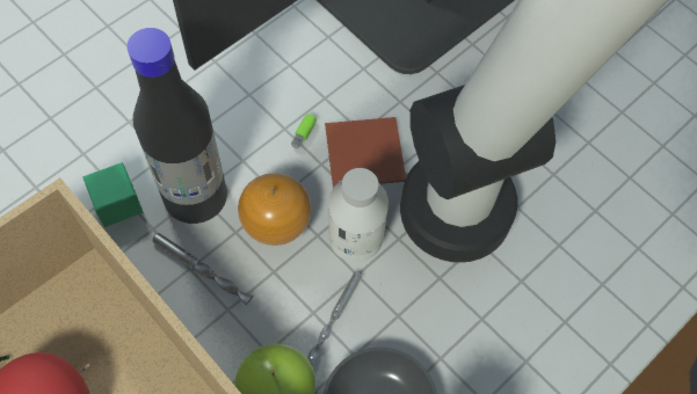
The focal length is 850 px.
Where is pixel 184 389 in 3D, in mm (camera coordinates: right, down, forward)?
(-139, 164, 720)

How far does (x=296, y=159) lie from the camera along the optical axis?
826 mm

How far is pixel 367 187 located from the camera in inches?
27.35

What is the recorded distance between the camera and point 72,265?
0.768m

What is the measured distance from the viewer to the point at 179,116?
65.2 cm

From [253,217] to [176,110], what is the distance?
13.3 cm

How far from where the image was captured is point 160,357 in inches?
28.82

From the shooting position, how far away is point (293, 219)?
2.437ft

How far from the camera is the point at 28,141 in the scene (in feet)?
2.715

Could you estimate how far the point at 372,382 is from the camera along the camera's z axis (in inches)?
28.54

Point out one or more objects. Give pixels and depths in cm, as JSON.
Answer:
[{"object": "bottle", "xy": [175, 132], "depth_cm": 66.0}]

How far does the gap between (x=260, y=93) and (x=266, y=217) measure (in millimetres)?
173

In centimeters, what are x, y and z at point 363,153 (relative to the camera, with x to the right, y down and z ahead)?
(1.5, -4.2, 82.6)
